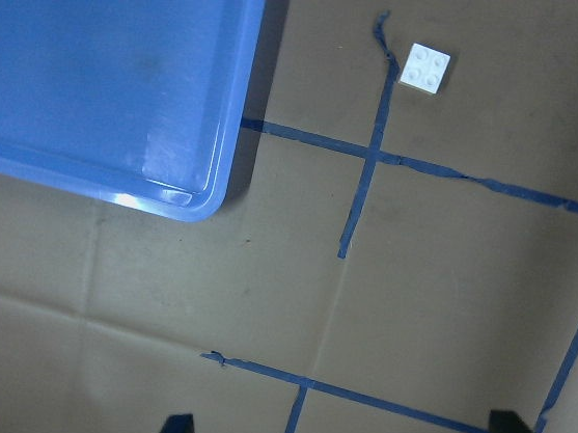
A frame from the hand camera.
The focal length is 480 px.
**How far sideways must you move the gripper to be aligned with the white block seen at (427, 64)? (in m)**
Roughly 0.090 m right.

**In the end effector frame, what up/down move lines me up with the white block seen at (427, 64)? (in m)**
Go 0.189 m up.

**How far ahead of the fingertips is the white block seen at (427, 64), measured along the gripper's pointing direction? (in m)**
Estimated 0.257 m.

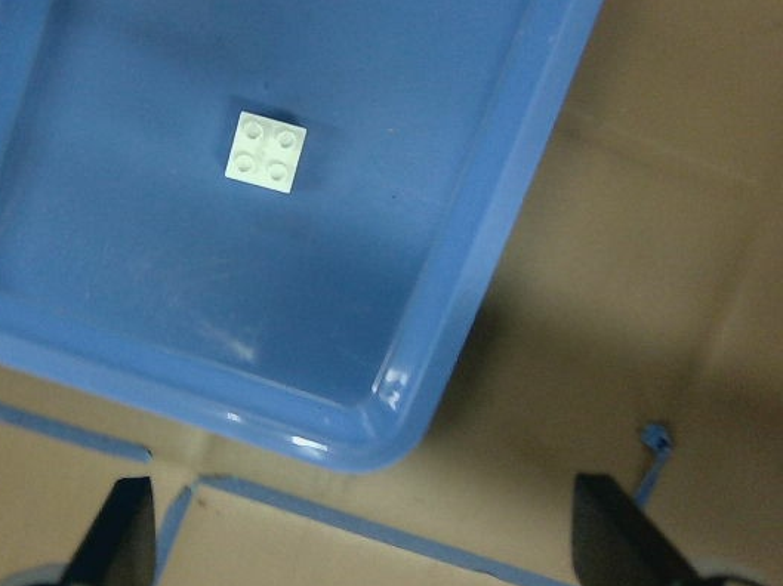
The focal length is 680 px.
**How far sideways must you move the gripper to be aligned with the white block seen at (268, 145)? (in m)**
Roughly 0.036 m left.

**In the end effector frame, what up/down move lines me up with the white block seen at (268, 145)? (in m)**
Go 0.084 m up.

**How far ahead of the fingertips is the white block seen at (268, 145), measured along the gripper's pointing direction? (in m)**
Estimated 0.210 m.

